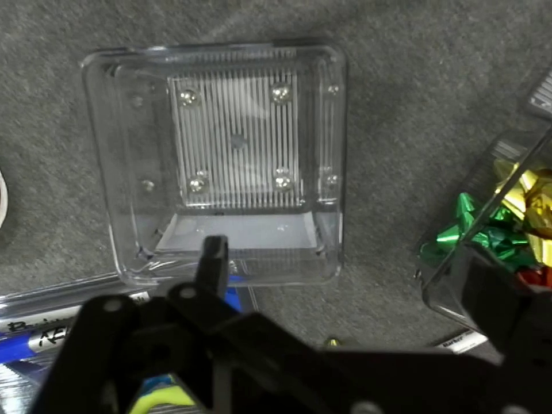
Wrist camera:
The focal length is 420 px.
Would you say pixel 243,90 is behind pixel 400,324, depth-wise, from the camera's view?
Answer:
no
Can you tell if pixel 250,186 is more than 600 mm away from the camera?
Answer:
no
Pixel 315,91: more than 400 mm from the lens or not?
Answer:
no
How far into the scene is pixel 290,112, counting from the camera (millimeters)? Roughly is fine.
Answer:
~253 mm
